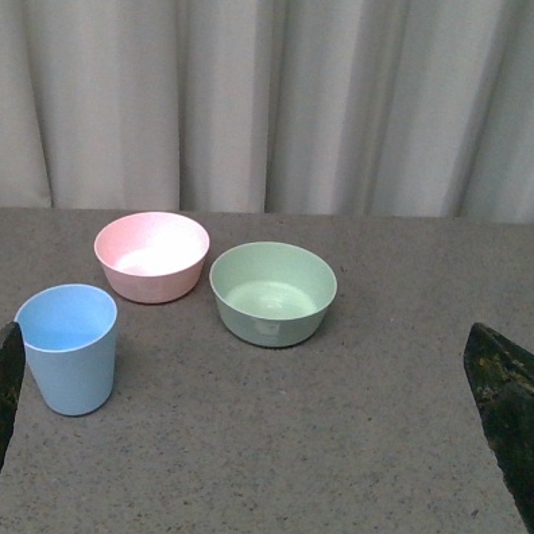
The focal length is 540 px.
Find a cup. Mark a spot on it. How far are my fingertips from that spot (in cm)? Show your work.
Where the fingertips would meet: pixel (231, 337), depth ~ 10.0 cm
Cup: pixel (68, 324), depth ~ 44.8 cm
Ahead = object depth - fingertip depth = 44.8 - 10.0 = 34.8 cm
Right of the fingertips ~ -10.9 cm
Down from the fingertips ~ 6.7 cm
Straight-line distance = sqrt(ahead**2 + right**2 + down**2) = sqrt(34.8**2 + (-10.9)**2 + 6.7**2) = 37.1 cm
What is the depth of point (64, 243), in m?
0.642
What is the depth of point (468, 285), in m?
0.569
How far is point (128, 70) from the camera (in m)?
0.604
